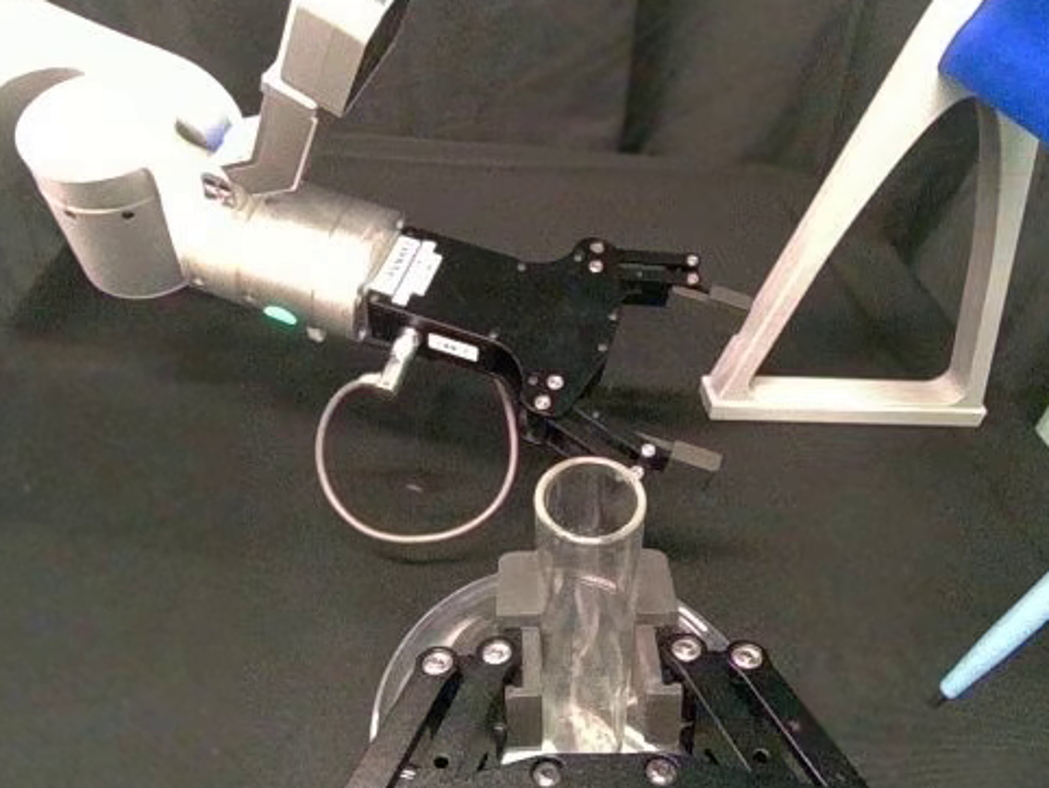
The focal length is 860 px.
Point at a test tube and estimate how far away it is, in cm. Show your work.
Location: (590, 499)
Opposite edges: (545, 605), (634, 605)
Size in the image = 634 - 545 = 89 px
Real size ≈ 1.4 cm
Depth = focal length · real size / size in the image = 860 · 1.4 / 89 = 13.5 cm
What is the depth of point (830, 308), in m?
0.598
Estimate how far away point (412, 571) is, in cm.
37.4
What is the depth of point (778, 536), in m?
0.421
